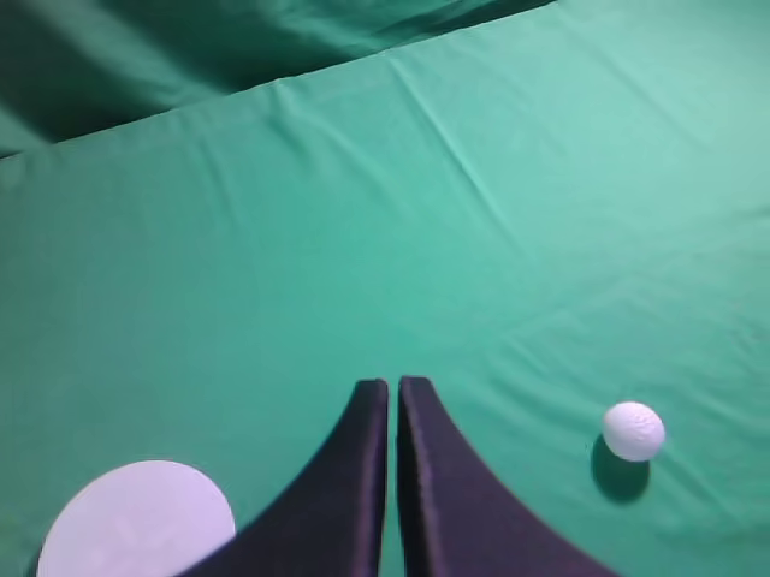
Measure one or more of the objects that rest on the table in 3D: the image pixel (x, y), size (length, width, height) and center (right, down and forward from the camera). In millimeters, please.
1. white ball: [632, 430], [37, 33, 41], [167, 103, 416] mm

